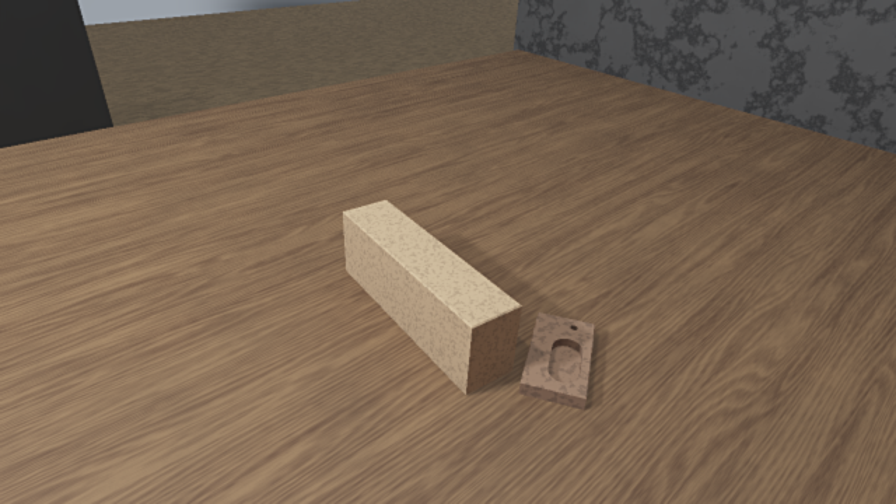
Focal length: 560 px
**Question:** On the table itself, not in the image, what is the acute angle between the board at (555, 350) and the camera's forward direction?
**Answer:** 15°

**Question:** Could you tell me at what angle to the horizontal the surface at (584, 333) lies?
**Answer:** 1°

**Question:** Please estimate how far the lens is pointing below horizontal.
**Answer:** 33°

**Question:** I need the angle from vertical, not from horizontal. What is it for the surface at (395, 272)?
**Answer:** 0°

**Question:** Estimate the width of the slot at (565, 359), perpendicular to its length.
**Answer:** 0.02 meters

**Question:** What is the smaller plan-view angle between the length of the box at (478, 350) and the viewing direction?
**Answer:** 38°

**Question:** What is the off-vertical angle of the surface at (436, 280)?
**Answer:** 90°

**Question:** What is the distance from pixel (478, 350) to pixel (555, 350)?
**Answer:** 0.07 meters

